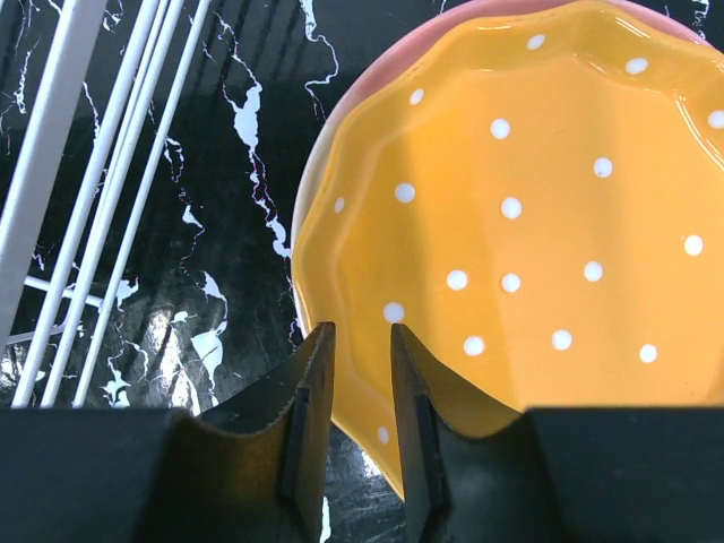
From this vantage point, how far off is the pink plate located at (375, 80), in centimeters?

It's roughly 15.8cm from the lens.

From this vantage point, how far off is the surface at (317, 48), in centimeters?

It's roughly 20.4cm from the lens.

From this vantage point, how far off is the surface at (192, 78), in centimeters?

It's roughly 20.1cm from the lens.

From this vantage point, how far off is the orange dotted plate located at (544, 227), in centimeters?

It's roughly 17.2cm from the lens.

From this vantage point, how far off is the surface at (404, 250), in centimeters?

It's roughly 16.8cm from the lens.

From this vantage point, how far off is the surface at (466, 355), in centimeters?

It's roughly 17.2cm from the lens.

